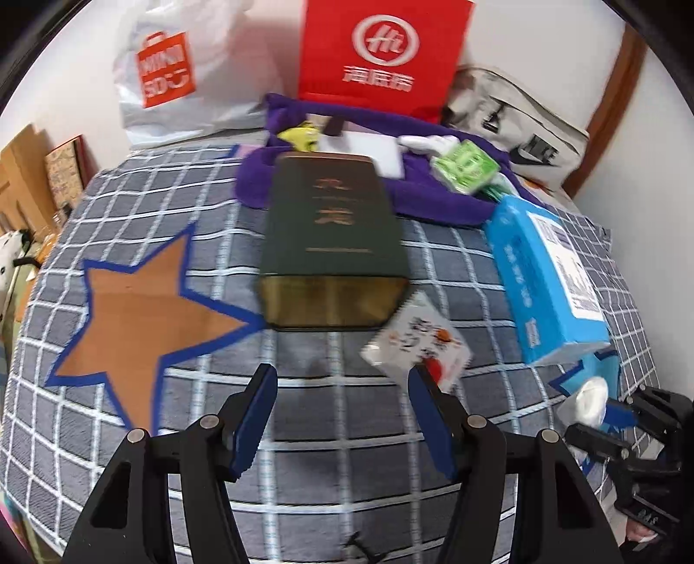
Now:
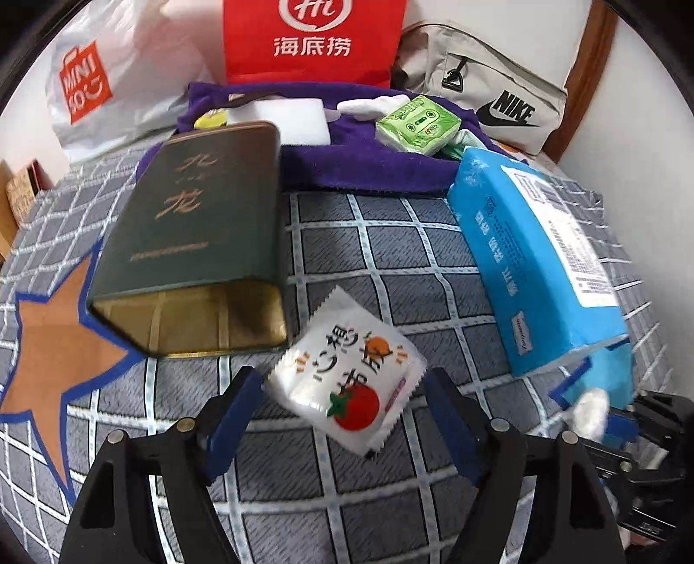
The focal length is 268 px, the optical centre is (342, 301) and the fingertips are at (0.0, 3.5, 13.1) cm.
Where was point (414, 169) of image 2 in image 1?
[466, 208]
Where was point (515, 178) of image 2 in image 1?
[536, 222]
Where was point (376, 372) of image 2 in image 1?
[442, 352]
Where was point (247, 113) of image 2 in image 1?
[342, 142]
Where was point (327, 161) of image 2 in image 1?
[406, 194]
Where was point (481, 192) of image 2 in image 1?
[511, 230]
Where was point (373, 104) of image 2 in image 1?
[430, 143]
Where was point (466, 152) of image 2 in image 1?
[503, 198]
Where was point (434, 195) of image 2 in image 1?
[474, 227]
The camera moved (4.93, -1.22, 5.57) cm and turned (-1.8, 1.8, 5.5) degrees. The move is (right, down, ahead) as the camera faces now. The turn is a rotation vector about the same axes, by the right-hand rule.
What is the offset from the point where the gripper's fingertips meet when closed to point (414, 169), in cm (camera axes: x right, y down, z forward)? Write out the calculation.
Match in image 1: (466, 208)
Lens distortion: too large to triangulate
Depth by eye ≈ 17.3 cm
Right of the camera ≈ 5.2 cm
Down from the camera ≈ -9.6 cm
Offset = (right, down, depth) - fingertips = (5.2, -9.6, 17.3) - (0.0, 3.5, 13.1) = (5.2, -13.1, 4.2) cm
Between the fingers? no
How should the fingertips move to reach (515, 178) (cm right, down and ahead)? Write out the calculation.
Match in image 1: (536, 222)
Lens distortion: significant, but it mostly cancels in the depth
With the camera's turn undone = (536, 222) rotated by (1.8, -1.8, -5.5) degrees = (517, 197)
Shift in y = 197 - 178 = 19 px
Pixels from centre = 197 - 301 = -104 px
Depth = (focal length × move down - pixels from centre × move ahead) / shift = (268 × (-1.22) - (-104) × 5.57) / 19 = (-326.96 - (-579.28)) / 19 = 252.32 / 19 = 13.3 cm
Right of the camera ≈ 11.2 cm
Down from the camera ≈ -8.0 cm
Offset = (right, down, depth) - fingertips = (11.2, -8.0, 13.3) - (0.0, 3.5, 13.1) = (11.2, -11.5, 0.2) cm
Between the fingers? no
